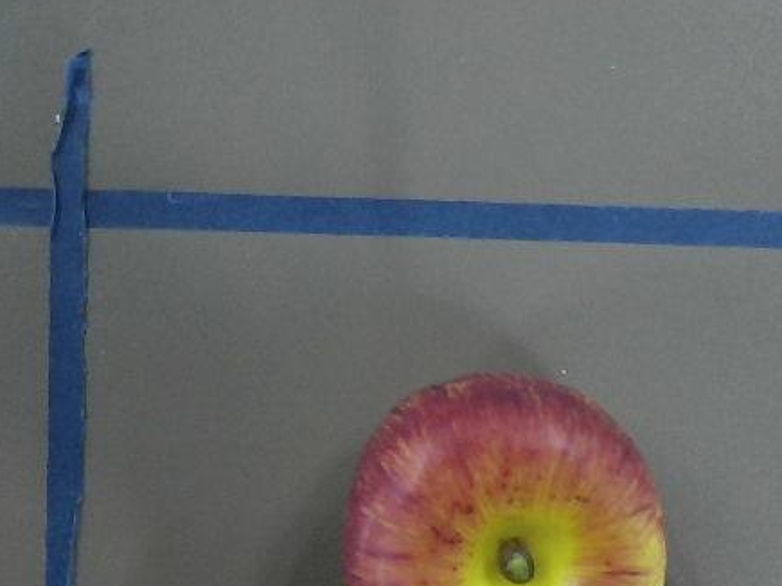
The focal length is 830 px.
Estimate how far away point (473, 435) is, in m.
0.16
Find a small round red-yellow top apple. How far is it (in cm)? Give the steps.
Position in the image: (504, 520)
Edges: (346, 548), (658, 496)
Apparent size = sqrt((658 - 346)^2 + (548 - 496)^2) = 316 px
Real size: about 6.3 cm
Distance from the camera = focal length * real size / apparent size = 830 * 6.3 / 316 = 16.5 cm
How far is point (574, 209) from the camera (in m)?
0.22
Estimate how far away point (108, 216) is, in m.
0.21
